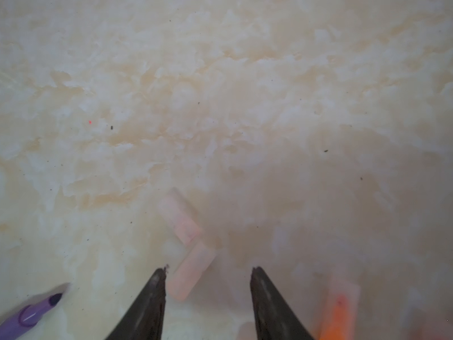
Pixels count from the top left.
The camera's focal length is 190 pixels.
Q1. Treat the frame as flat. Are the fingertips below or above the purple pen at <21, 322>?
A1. The fingertips appear above the purple pen at <21, 322> in the frame.

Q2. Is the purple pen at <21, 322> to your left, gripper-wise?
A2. Yep.

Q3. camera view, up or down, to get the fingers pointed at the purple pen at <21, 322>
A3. That's a move down.

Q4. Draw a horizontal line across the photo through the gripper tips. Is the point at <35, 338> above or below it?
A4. In the photo, the point at <35, 338> is below the gripper tips.

